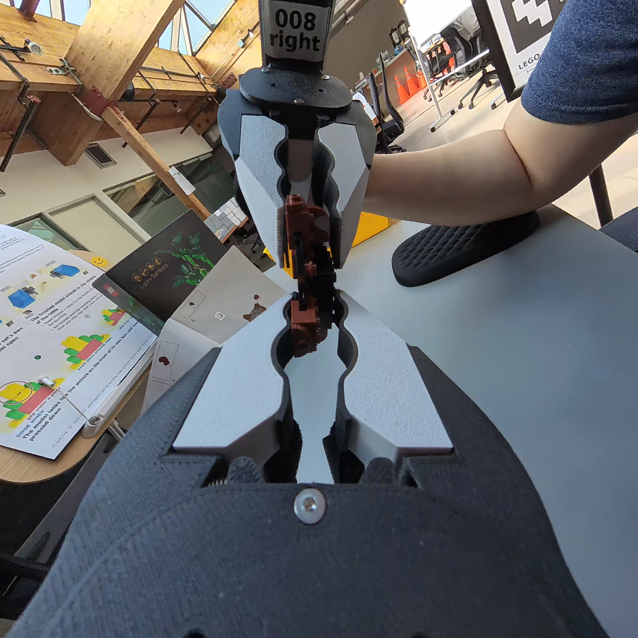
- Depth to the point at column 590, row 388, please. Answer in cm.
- It's about 18.9 centimetres away.
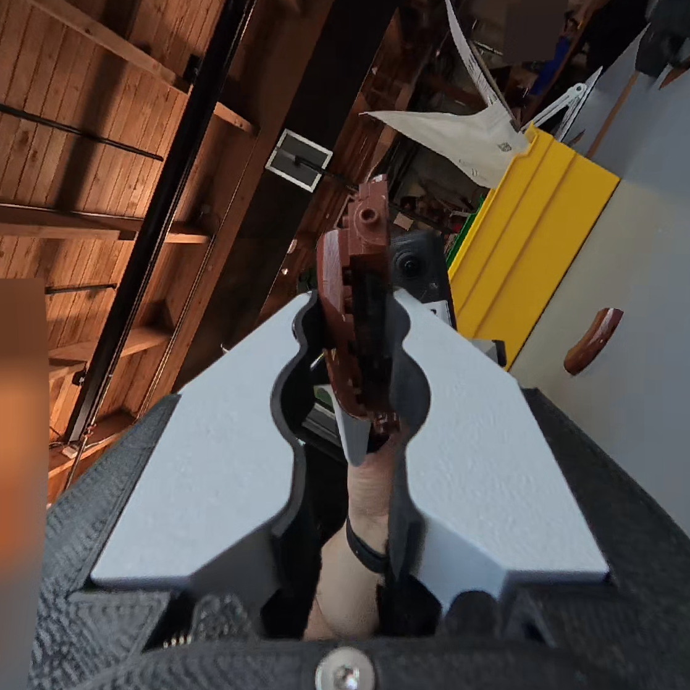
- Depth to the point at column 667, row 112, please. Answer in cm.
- It's about 43.7 centimetres away.
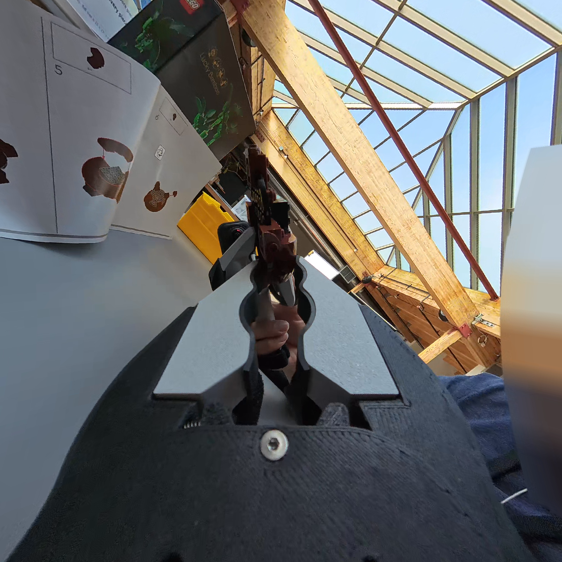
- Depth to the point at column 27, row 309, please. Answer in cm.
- It's about 14.9 centimetres away.
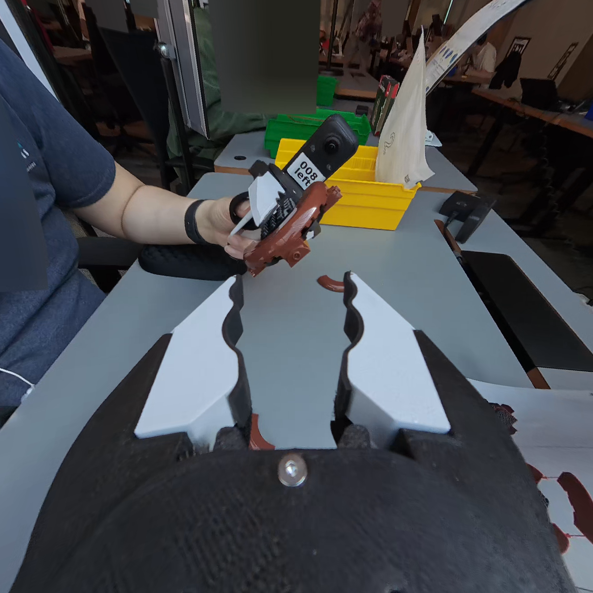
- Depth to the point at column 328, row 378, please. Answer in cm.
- It's about 30.0 centimetres away.
